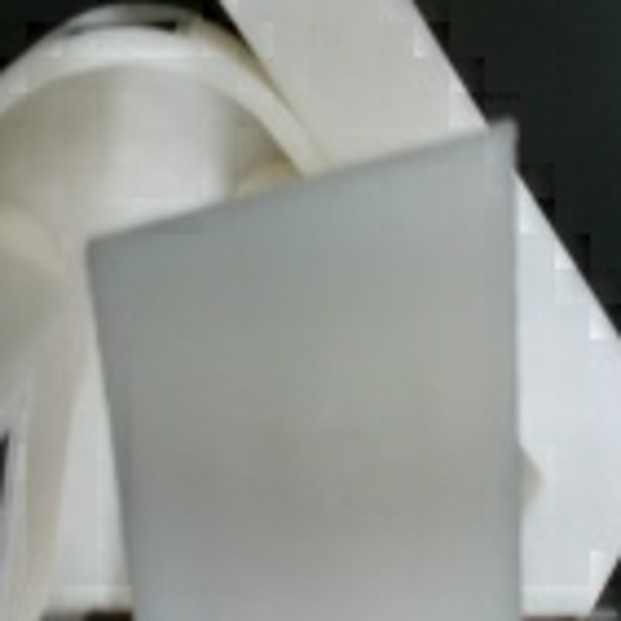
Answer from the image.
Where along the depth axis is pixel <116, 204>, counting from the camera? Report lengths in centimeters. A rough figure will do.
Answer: 14 centimetres.
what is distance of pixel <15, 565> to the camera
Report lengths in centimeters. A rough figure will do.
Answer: 11 centimetres.
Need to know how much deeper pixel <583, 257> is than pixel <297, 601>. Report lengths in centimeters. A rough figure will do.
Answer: 9 centimetres.
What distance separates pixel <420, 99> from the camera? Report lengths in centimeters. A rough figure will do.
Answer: 12 centimetres.
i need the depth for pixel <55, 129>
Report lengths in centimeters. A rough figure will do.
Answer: 13 centimetres.
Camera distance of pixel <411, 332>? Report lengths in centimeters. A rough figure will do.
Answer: 7 centimetres.
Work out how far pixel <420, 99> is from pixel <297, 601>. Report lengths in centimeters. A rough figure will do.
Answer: 6 centimetres.
